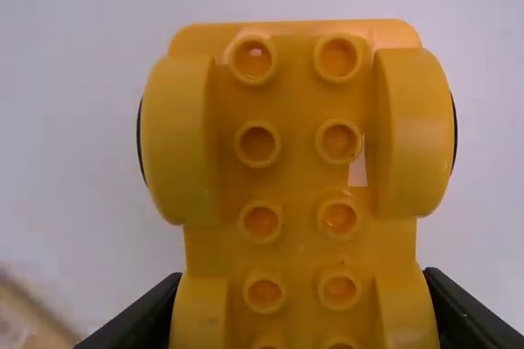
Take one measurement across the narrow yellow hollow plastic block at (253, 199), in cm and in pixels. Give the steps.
Actual size ~ 5.6 cm
Edges: (153, 199), (440, 199)
Size in the image = 440 - 153 = 287 px
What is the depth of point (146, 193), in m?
0.239
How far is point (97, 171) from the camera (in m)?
0.239
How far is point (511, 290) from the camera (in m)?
0.234
